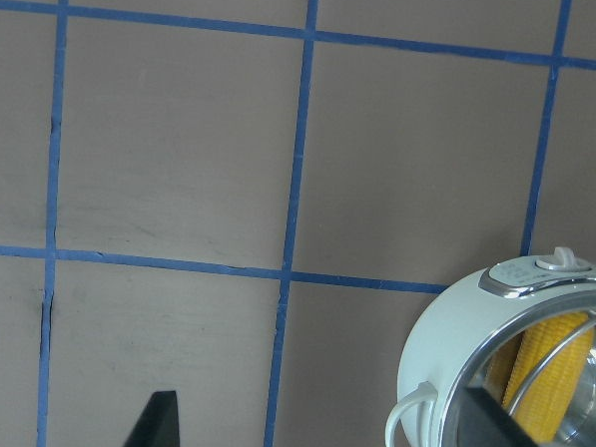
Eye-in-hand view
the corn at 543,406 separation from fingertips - 33 cm
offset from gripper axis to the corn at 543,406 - right: 21 cm / down: 11 cm
